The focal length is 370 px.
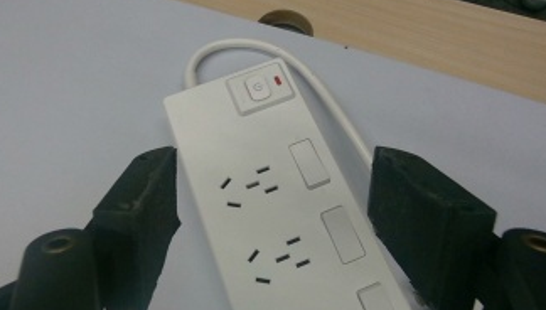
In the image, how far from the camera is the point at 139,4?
0.947 feet

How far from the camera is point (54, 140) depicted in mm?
244

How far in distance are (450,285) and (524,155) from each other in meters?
0.223

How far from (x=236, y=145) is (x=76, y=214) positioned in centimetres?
11.4

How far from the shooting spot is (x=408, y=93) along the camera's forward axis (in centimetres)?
26.6

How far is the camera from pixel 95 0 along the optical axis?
289 millimetres

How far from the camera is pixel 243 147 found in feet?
0.720

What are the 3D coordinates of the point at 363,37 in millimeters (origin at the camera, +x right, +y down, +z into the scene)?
(74, -97, 310)

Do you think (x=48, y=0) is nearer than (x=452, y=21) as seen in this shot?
Yes

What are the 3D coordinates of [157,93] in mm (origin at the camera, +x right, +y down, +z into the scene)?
(-84, -45, 260)

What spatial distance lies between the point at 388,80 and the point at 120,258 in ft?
0.792

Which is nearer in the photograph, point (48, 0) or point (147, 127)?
point (147, 127)

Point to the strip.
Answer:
[289, 228]

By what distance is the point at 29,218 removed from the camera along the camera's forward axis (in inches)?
8.84

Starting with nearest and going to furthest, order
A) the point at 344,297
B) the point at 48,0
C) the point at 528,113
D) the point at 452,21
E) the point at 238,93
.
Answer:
the point at 344,297, the point at 238,93, the point at 528,113, the point at 48,0, the point at 452,21

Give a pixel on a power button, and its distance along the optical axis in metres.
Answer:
[260, 90], 0.232 metres

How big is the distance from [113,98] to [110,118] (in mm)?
16

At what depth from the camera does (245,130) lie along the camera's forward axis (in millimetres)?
223

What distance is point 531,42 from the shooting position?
12.34 inches
